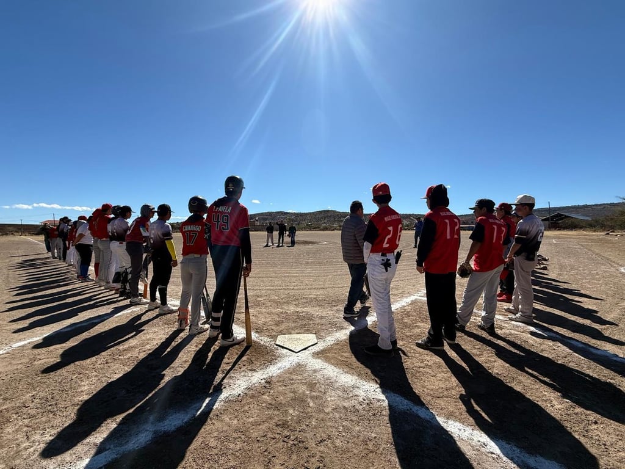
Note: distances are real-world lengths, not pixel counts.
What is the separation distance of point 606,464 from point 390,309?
2.24 meters

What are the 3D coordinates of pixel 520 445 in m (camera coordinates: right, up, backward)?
(1.70, -1.72, -2.30)

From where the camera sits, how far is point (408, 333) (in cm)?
469

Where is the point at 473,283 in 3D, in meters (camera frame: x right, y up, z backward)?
(2.68, -0.81, -4.66)

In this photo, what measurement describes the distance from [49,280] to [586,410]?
14053mm

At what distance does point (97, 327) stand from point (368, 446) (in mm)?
5184

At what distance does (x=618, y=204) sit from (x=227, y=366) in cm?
9465

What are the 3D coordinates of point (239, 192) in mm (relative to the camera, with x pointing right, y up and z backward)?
(-1149, 659, -4426)

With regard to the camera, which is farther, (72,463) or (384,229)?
(384,229)

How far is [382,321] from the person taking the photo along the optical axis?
385 centimetres

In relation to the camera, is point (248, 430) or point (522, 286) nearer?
point (248, 430)

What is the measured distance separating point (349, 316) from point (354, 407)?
2767 mm

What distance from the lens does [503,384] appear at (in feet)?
10.5

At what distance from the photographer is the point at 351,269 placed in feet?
18.6

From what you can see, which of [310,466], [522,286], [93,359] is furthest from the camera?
[522,286]

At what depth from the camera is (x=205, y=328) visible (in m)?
4.93

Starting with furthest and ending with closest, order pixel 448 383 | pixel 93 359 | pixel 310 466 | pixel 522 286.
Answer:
1. pixel 522 286
2. pixel 93 359
3. pixel 448 383
4. pixel 310 466

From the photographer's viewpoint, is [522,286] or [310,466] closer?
[310,466]

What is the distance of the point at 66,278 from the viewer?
1030cm

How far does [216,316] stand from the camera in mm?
4480

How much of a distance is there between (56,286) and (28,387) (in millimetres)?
7767

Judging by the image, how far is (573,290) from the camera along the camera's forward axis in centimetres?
755

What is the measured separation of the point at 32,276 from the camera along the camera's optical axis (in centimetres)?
1089
